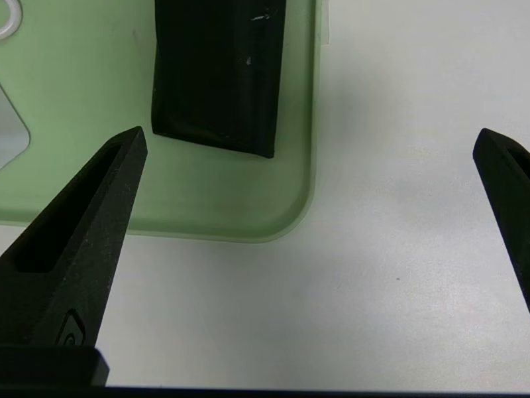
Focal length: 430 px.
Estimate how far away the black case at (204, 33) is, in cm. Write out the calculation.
True size ≈ 6.4 cm
Endpoints: (156, 30), (282, 39)
Apparent size = √((282 - 156)² + (39 - 30)²) = 126 px
Depth = focal length × true size / apparent size = 430 × 6.4 / 126 = 21.8 cm
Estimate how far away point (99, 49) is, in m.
0.256
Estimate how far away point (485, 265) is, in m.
0.230
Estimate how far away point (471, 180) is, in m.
0.229
